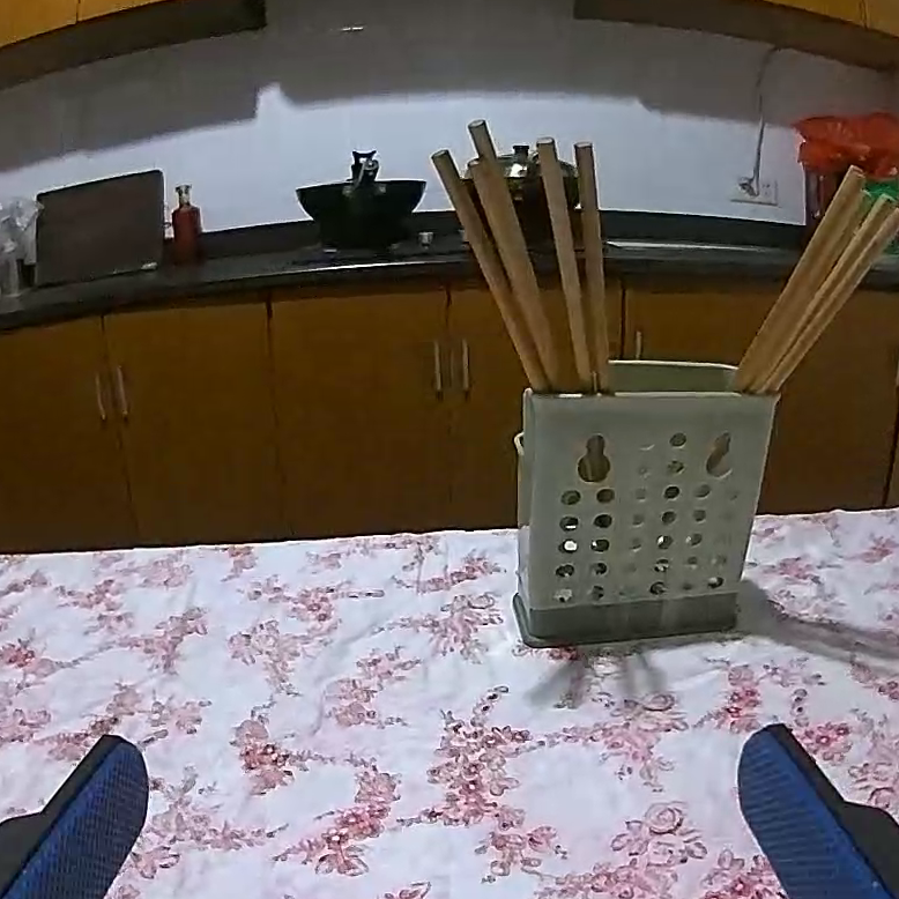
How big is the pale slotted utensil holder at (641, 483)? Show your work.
True size ~ 15.7 cm
Opposite edges: (643, 638), (648, 362)
Apparent size = sqrt((648 - 643)**2 + (638 - 362)**2) = 276 px
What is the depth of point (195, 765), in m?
0.308
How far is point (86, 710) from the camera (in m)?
0.342
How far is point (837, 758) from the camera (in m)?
0.290
